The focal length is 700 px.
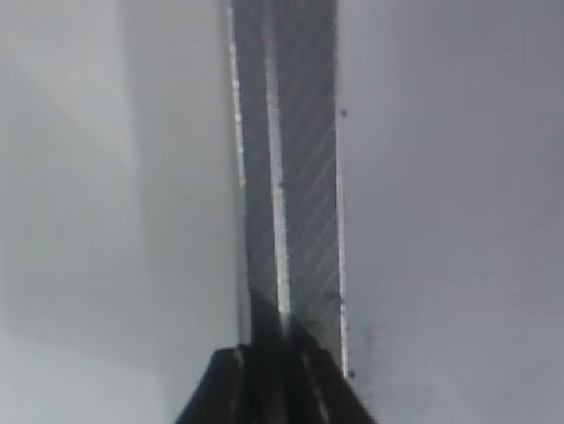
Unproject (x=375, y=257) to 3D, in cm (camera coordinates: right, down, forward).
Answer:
(1.8, 0.9, 13.8)

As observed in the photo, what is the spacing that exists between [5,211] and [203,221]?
1.53 inches

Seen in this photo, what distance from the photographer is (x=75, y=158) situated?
133 mm

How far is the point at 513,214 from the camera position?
0.456 feet

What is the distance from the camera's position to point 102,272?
0.140m

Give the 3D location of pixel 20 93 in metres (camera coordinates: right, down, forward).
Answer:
(-0.049, -0.022, 0.130)

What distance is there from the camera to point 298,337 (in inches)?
5.00

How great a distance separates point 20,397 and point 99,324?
0.077 feet

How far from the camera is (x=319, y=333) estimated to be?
0.129m

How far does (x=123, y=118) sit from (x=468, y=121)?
6.5cm

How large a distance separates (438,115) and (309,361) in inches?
2.07

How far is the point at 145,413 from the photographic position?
0.492 feet

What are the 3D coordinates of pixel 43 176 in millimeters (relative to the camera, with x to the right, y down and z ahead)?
(-46, -7, 134)

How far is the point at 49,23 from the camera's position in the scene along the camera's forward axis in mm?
128

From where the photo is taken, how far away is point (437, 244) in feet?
0.456

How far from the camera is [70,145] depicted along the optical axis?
133 millimetres
